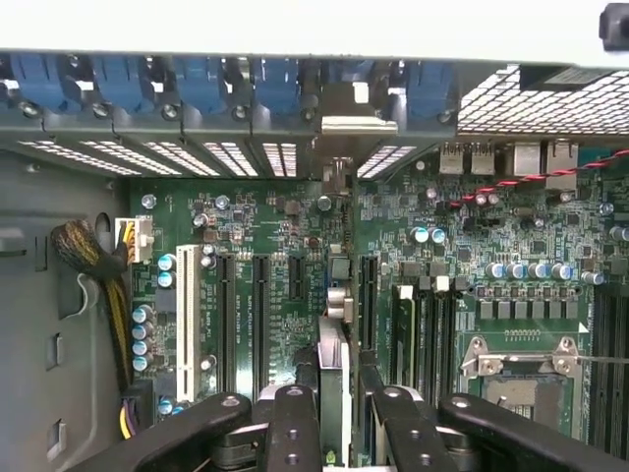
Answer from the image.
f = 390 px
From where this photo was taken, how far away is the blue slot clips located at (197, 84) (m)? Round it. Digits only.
0.10
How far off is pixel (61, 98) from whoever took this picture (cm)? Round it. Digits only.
10
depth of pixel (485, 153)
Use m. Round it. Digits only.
0.21
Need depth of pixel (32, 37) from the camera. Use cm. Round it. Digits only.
7
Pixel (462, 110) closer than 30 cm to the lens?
yes
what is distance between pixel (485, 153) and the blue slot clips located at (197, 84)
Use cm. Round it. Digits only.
17
